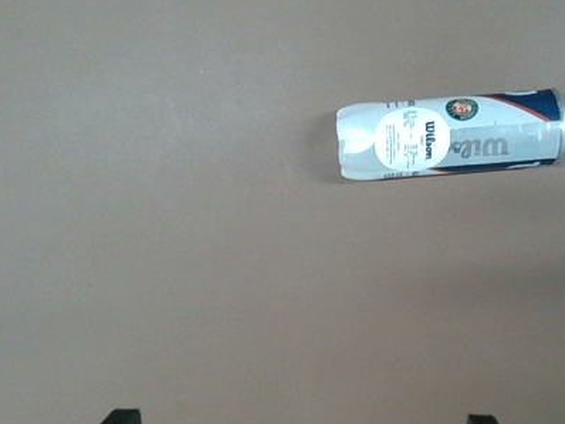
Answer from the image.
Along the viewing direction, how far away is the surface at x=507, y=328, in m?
0.585 m.
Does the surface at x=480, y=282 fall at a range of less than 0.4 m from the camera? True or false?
False.
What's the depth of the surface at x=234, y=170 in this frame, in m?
0.608 m.
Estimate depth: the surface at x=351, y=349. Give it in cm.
61.3 cm.
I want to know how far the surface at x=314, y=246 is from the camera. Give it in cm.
60.5 cm.
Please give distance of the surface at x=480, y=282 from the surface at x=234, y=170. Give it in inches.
11.6 in.
